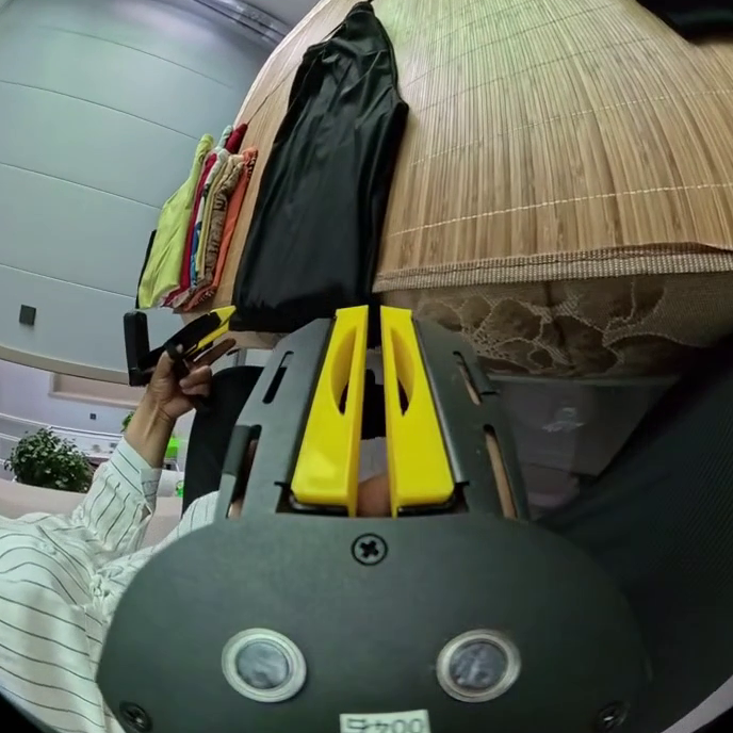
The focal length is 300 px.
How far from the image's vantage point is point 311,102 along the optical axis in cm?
39.8

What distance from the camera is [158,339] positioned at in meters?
1.475

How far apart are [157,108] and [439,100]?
2.115 metres

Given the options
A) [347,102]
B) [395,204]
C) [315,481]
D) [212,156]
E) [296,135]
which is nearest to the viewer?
[315,481]

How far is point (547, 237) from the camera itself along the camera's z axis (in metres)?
0.138

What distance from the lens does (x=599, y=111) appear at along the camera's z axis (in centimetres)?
10.4

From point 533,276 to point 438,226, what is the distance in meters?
0.083

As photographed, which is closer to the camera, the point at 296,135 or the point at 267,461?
the point at 267,461

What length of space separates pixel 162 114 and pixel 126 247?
889mm

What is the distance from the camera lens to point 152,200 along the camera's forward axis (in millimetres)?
1303

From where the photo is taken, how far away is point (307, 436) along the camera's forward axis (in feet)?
0.243

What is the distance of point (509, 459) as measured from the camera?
0.223 ft

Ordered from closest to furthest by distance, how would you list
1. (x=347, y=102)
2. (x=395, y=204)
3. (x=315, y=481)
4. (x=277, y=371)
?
(x=315, y=481)
(x=277, y=371)
(x=395, y=204)
(x=347, y=102)

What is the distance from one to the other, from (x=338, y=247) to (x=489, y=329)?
0.523 feet

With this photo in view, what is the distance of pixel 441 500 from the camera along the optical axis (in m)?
0.063

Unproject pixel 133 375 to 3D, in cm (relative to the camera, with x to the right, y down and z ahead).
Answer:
(-33.5, 2.4, 35.6)

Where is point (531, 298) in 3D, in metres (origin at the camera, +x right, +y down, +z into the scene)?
(0.102, -0.040, 0.164)

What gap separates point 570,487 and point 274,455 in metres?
0.689

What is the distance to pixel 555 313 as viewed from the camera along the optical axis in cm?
16.1

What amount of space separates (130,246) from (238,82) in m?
1.394

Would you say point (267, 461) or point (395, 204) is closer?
point (267, 461)

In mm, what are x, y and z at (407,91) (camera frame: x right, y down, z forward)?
(43, -300, 235)

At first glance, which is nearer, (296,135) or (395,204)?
(395,204)
